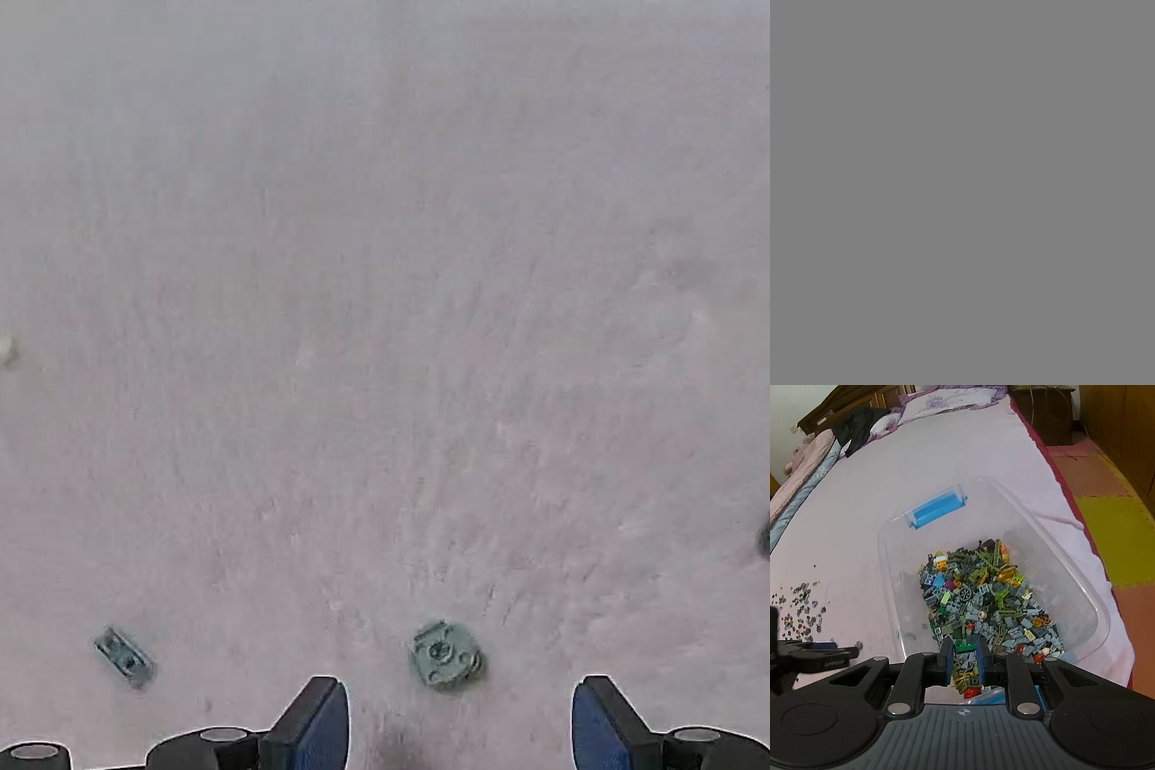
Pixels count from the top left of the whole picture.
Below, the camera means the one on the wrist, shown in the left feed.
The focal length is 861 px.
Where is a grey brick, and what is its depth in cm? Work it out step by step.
Pixel: (447, 655)
Edge pixels: (414, 672), (477, 640)
Apparent size = sqrt((477 - 414)^2 + (672 - 640)^2) = 71 px
True size ≈ 1.8 cm
Depth = focal length * true size / apparent size = 861 * 1.8 / 71 = 21.8 cm
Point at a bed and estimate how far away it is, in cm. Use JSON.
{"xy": [329, 161], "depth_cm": 28.3}
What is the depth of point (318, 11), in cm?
31.8
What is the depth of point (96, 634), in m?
0.23
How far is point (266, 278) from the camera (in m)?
0.27
